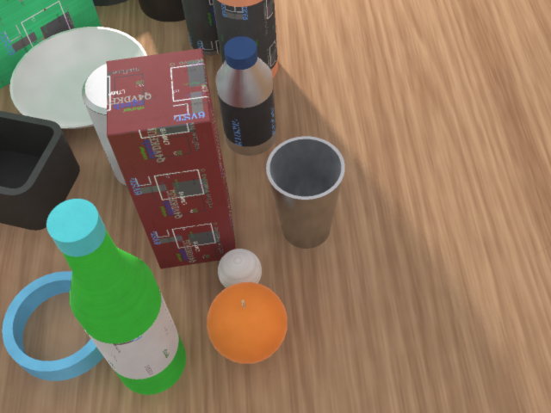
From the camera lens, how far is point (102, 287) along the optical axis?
42.7 cm

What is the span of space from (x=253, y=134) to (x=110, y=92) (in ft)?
0.688

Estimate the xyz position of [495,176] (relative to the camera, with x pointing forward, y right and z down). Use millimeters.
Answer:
(672, 221, -30)

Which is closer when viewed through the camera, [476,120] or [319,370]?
[319,370]

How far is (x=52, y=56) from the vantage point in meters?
0.772

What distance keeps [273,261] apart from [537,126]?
1.044 feet

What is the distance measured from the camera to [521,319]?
1.926 ft

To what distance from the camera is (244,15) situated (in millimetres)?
668

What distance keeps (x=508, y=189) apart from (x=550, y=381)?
19.4cm

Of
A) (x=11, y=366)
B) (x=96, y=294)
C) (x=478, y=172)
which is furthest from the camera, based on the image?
(x=478, y=172)

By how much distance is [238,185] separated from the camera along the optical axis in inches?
26.78

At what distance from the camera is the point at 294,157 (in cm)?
59.8

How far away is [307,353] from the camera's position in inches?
22.80

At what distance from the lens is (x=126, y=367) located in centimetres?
51.1

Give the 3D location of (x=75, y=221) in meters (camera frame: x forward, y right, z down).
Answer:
(0.388, -0.116, 0.009)

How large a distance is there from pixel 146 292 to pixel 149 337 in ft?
0.148

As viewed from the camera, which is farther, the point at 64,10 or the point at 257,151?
the point at 64,10
